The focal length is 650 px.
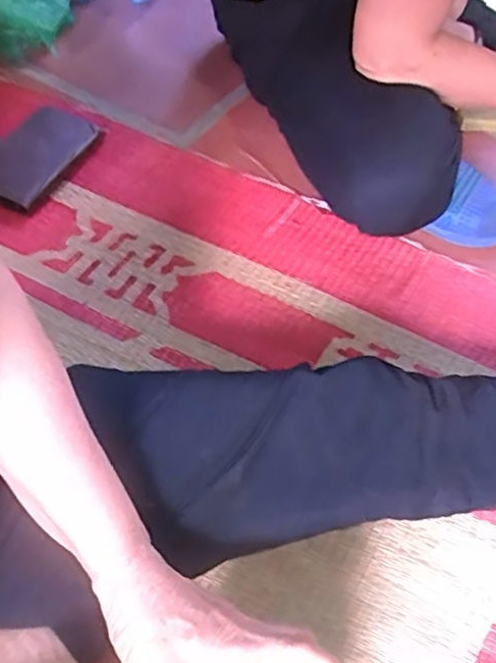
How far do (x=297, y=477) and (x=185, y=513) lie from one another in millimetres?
80

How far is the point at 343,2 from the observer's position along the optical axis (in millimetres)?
712

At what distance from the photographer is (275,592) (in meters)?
0.484

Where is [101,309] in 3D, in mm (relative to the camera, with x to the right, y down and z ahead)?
(-143, -16, 647)

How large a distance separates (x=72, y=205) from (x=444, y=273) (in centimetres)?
40.7

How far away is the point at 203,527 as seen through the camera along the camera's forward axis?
41.7 cm

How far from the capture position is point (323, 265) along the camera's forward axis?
69.7cm

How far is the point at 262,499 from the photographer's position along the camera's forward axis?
427 mm

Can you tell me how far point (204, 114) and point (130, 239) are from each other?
0.710 feet

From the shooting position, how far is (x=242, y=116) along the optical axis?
82.7cm

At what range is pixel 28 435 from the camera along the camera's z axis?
0.362 meters

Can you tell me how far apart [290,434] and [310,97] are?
1.445 feet

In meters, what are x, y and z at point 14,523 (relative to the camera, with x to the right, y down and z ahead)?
(-0.141, 0.119, 0.386)

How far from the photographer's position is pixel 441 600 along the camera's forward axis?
487 millimetres

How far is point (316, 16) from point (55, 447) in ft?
1.875

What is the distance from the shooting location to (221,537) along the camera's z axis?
419 mm

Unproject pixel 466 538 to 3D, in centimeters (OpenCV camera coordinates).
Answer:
(18.3, 17.6, 52.1)
